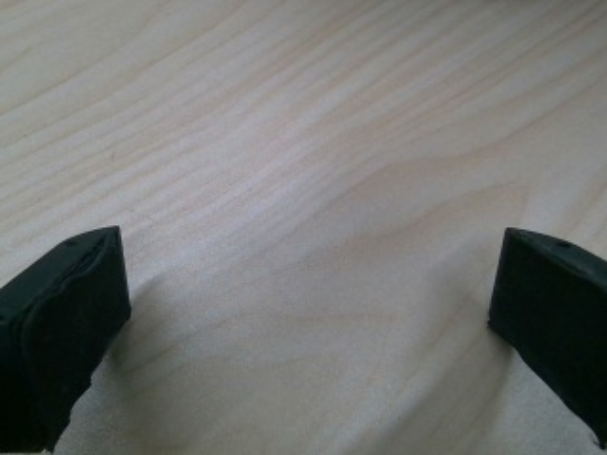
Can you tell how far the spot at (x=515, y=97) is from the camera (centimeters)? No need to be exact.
14 cm.

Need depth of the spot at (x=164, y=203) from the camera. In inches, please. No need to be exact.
4 in.

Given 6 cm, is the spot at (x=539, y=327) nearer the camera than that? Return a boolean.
False

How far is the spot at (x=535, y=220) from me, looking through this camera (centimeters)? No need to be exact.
12 cm.

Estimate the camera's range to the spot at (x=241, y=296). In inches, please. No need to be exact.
4 in.

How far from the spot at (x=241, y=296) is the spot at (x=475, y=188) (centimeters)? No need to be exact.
7 cm.

